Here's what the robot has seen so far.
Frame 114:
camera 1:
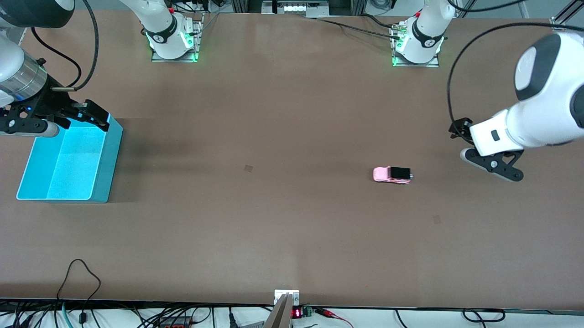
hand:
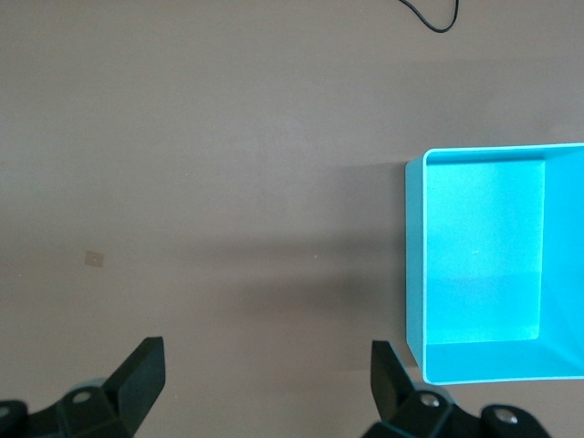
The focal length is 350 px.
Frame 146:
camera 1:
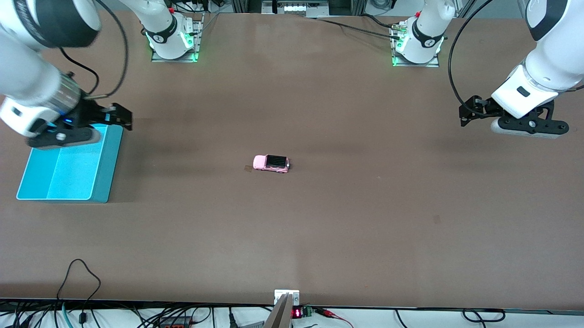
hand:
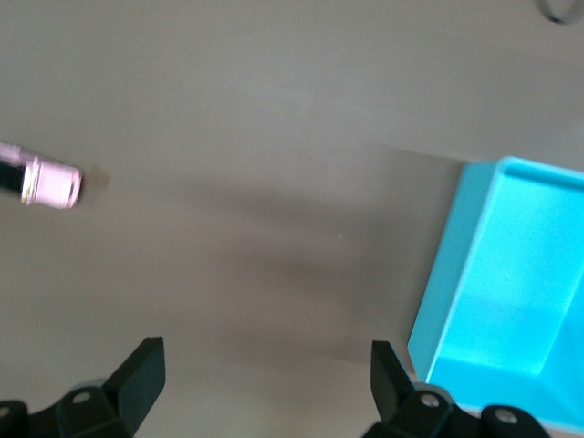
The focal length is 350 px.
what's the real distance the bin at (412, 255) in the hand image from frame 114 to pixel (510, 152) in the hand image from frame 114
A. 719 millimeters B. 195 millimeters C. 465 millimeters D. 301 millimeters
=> B
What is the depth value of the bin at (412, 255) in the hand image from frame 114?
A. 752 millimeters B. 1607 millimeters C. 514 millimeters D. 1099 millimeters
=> C
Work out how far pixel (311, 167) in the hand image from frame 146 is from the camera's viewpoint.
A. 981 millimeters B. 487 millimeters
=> B
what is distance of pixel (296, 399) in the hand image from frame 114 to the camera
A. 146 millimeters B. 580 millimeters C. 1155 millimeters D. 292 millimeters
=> B
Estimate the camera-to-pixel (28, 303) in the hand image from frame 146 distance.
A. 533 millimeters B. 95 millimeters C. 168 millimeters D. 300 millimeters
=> A
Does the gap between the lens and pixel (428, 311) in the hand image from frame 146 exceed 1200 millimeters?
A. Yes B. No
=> B
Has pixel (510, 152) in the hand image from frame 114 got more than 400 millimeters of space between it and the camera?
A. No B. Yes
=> B
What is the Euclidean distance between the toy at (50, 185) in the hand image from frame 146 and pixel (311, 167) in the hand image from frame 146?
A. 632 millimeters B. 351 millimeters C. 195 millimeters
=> B
